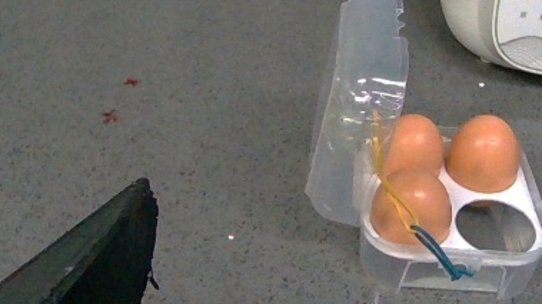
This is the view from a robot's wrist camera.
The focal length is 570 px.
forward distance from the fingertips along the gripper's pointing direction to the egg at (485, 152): 18cm
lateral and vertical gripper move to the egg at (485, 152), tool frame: 7cm to the right, 12cm down
